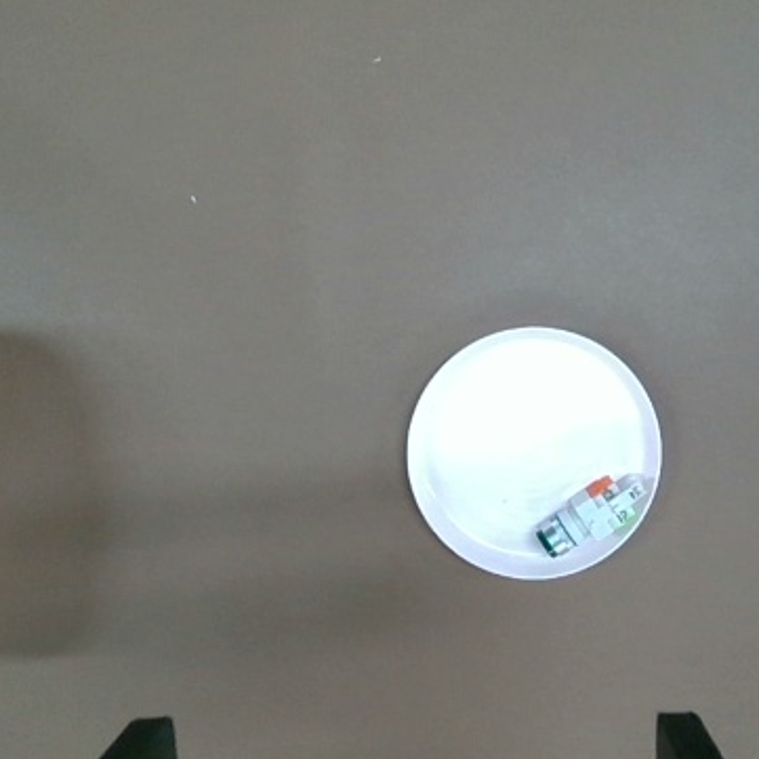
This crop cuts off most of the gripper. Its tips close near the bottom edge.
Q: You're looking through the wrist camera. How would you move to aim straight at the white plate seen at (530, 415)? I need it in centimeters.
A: 5.9 cm to the right, then 2.3 cm up
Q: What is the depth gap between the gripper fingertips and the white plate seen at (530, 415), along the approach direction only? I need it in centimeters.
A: around 44.4 cm
